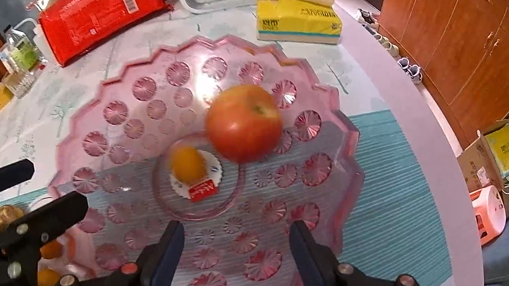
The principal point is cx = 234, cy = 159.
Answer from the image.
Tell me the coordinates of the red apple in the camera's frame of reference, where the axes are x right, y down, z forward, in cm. (0.5, -3.6, 17.1)
